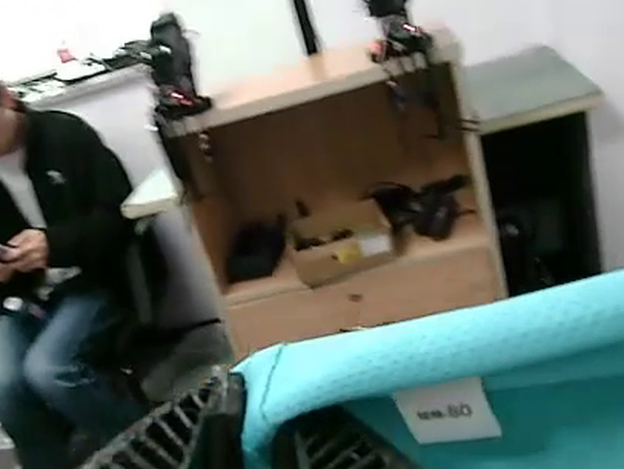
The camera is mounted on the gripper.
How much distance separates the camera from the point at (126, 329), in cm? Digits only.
180.3
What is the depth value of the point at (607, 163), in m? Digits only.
1.855
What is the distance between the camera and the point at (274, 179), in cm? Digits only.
169.9
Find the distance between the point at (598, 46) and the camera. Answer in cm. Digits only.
175.5
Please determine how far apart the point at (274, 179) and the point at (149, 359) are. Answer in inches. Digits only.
34.4
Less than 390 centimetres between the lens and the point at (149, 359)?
yes
